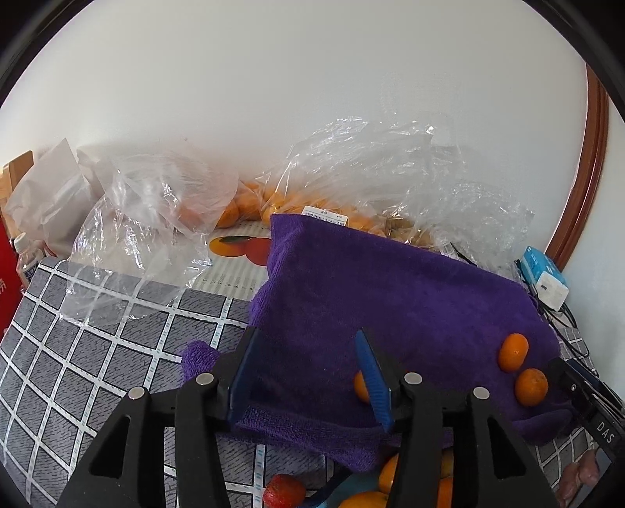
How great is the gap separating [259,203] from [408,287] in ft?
0.703

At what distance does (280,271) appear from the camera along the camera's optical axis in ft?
0.610

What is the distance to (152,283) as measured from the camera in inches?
7.13

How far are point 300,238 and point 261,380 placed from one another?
14.2 centimetres

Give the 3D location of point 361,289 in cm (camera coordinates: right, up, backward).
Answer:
(5.2, -1.9, -23.4)

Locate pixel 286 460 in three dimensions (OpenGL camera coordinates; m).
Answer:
(-0.013, -0.113, -0.109)

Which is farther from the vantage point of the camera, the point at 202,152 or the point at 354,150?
the point at 202,152

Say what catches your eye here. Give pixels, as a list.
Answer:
- small orange [363, 387]

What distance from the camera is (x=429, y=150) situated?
0.993ft

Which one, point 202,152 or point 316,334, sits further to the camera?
point 202,152

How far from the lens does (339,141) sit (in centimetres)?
28.3

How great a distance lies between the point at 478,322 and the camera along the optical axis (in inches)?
8.73

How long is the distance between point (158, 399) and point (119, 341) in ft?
0.394

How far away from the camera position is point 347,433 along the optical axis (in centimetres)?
9.7

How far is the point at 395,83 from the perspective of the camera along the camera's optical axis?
0.866 feet

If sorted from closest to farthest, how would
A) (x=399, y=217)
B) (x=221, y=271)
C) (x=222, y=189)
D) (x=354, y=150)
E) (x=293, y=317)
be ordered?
(x=293, y=317) < (x=221, y=271) < (x=222, y=189) < (x=354, y=150) < (x=399, y=217)

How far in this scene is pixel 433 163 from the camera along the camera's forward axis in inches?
12.02

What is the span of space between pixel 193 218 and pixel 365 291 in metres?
0.184
